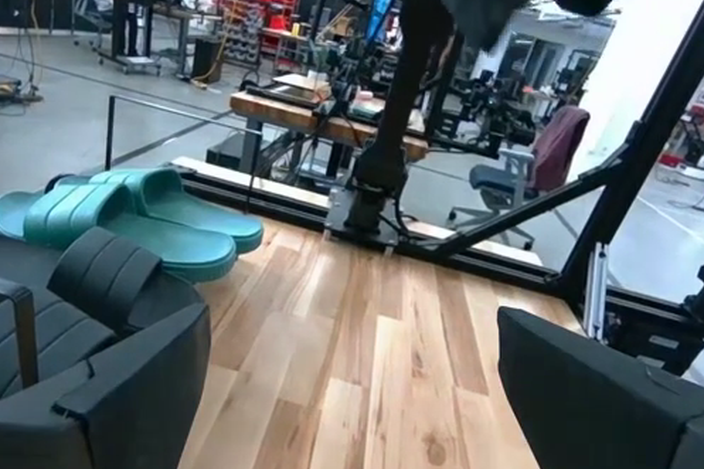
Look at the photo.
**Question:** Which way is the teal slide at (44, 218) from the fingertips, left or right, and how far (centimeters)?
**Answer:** left 28.2

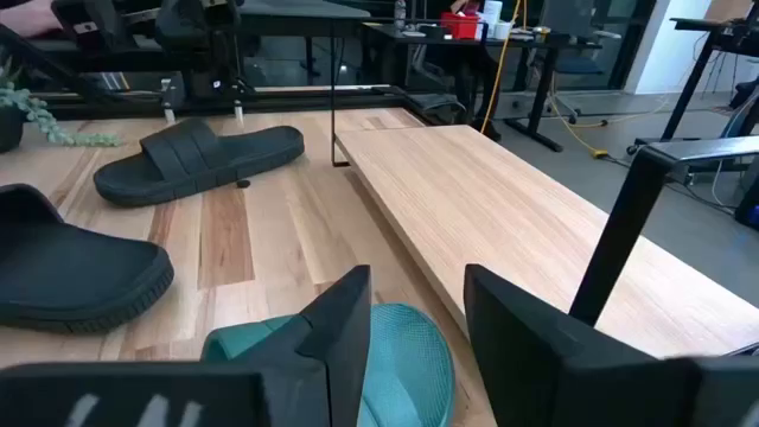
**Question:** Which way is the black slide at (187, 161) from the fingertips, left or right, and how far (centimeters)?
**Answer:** left 22.1

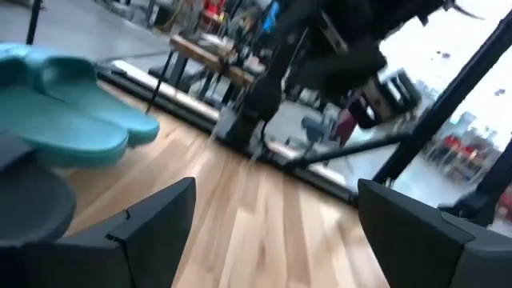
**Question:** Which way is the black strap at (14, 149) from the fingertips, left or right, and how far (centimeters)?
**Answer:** left 21.1

